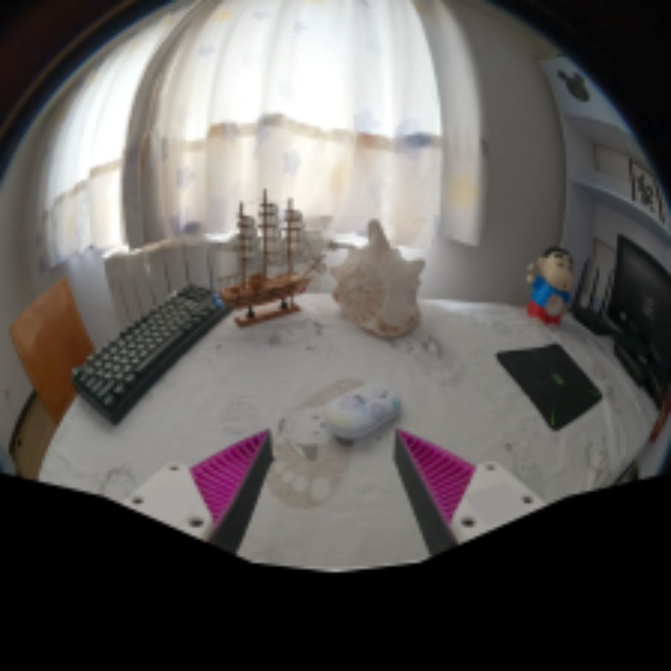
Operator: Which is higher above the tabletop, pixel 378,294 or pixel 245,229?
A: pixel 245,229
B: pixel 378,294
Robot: A: pixel 245,229
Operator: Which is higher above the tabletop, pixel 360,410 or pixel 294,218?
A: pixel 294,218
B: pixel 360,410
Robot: A: pixel 294,218
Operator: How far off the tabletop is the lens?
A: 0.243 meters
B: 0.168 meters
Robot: A: 0.243 meters
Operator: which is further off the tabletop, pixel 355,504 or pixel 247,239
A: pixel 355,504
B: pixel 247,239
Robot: B: pixel 247,239
